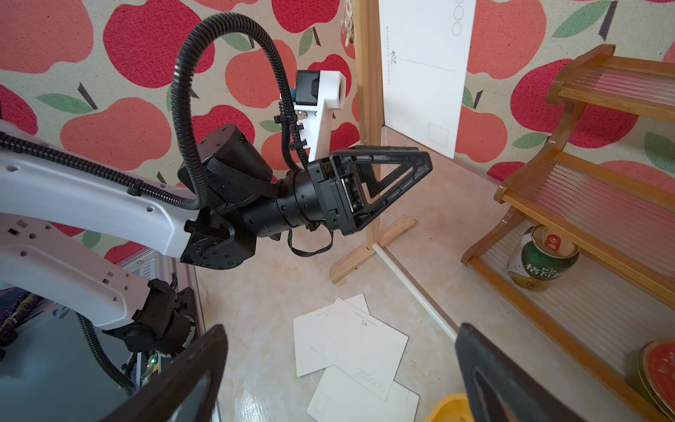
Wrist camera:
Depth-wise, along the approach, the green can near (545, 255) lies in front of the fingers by 8.0 inches.
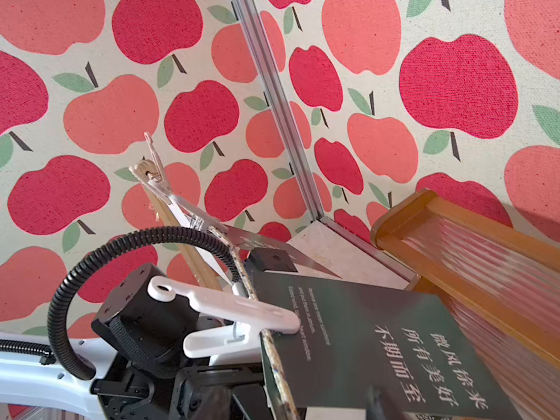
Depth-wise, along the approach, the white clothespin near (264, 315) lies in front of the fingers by 3.4 inches.
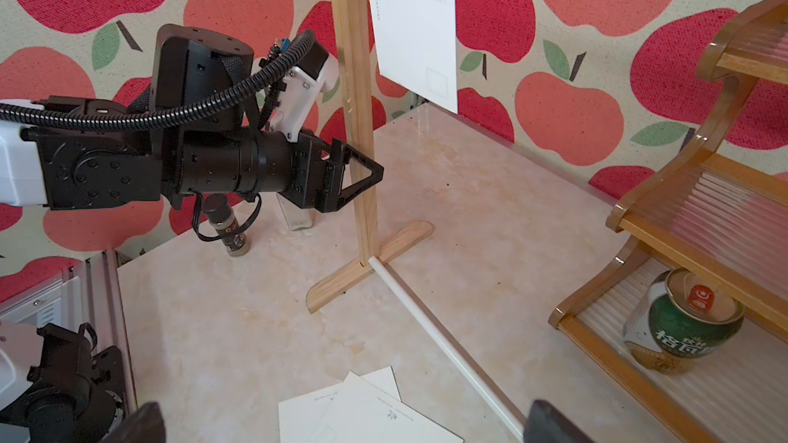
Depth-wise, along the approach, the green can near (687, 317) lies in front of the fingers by 7.6 inches.
